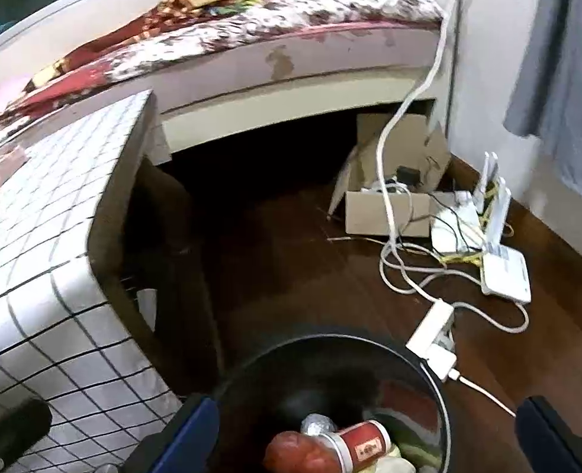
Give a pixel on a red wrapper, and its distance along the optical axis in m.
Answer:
(297, 453), 0.384 m

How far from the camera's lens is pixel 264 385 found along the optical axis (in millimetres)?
392

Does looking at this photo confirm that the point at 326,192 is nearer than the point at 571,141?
No

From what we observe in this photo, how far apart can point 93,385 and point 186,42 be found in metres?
0.664

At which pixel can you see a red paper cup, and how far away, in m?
[362, 444], 0.385 m

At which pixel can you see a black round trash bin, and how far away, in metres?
(256,375), 0.374 metres

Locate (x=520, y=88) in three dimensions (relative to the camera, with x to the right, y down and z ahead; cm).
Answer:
(35.9, -26.5, 48.3)

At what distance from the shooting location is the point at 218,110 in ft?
2.524

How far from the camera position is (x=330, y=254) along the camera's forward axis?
835 mm

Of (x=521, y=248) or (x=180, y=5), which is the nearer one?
(x=521, y=248)

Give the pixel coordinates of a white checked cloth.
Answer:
(7, 263)

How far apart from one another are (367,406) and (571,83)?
0.567 meters

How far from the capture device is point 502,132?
76.6 centimetres

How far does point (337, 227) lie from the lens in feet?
2.985

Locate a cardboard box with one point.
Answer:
(399, 201)

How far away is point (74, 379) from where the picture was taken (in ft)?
0.828

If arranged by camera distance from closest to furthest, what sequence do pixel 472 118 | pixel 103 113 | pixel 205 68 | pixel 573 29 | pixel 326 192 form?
pixel 573 29 → pixel 103 113 → pixel 205 68 → pixel 472 118 → pixel 326 192

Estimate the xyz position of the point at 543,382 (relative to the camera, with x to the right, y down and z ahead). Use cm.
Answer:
(43.4, 24.6, 48.4)

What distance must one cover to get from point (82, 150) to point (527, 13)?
2.799 feet

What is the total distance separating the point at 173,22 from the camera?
4.331 ft

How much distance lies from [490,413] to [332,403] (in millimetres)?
268

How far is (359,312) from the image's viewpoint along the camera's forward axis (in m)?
0.691
